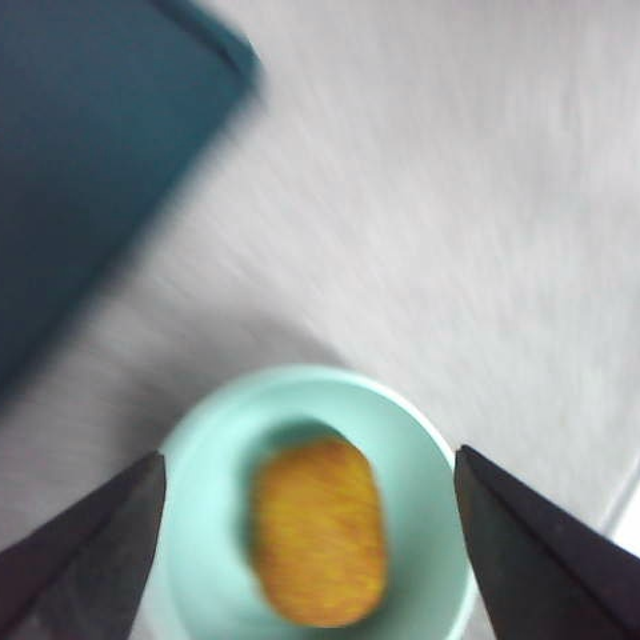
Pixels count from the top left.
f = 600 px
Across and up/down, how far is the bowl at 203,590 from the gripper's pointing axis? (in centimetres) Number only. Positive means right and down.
[-4.6, 12.1]
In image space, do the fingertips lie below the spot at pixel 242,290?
yes
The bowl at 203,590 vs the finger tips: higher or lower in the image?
lower
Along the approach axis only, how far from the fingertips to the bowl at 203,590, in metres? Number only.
0.091
